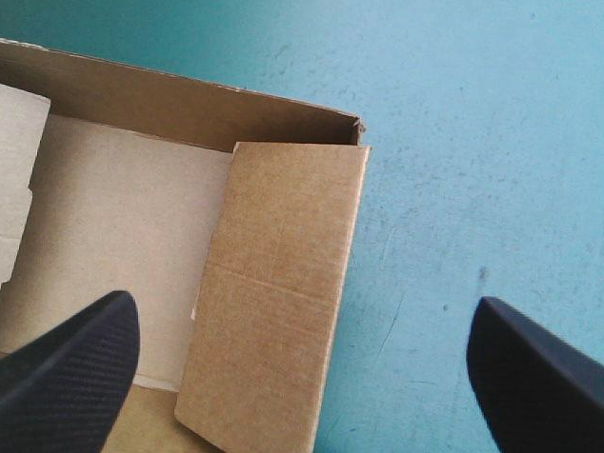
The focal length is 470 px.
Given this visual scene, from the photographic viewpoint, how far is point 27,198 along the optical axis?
284 mm

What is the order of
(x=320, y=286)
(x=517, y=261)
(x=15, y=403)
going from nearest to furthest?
(x=15, y=403) → (x=320, y=286) → (x=517, y=261)

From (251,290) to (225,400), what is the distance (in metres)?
0.063

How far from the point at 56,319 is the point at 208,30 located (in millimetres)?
249

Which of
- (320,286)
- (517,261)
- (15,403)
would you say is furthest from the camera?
(517,261)

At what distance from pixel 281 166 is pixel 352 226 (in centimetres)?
6.1

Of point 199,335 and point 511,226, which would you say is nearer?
point 199,335

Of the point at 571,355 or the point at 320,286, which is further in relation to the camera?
the point at 320,286

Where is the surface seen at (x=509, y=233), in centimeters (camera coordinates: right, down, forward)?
(15.5, 0.5, 35.6)

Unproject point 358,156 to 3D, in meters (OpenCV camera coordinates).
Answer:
(0.029, -0.036, 0.241)

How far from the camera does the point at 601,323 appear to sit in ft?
1.142

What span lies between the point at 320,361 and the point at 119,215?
0.655 feet

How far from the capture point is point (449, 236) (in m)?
0.356

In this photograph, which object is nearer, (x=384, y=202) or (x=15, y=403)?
(x=15, y=403)

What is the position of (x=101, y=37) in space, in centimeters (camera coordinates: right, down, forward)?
(-16.2, -15.3, 37.6)

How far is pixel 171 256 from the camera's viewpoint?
1.139 feet

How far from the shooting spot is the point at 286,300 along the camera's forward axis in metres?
0.257

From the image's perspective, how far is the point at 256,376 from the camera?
0.262 meters

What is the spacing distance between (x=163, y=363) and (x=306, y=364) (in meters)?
0.139

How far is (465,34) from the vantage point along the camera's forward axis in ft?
1.240

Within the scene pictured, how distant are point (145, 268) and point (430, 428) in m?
0.231

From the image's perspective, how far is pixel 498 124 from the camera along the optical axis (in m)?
0.368

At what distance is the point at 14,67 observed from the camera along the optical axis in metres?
0.286
